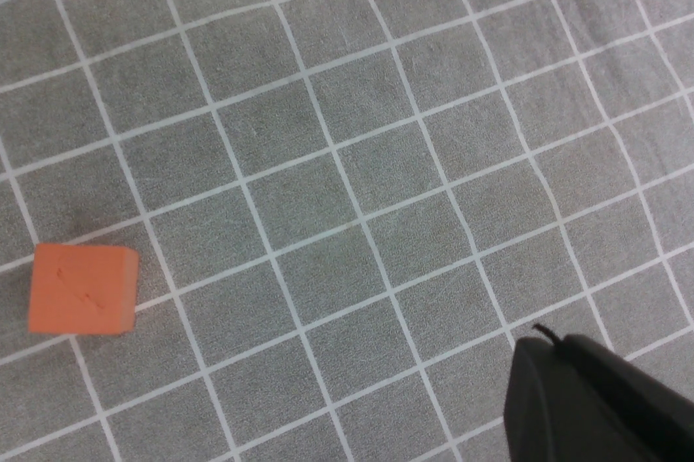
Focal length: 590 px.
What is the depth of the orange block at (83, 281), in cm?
22.9
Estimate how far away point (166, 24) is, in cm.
28.8
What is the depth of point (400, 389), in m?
0.28
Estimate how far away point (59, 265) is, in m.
0.23
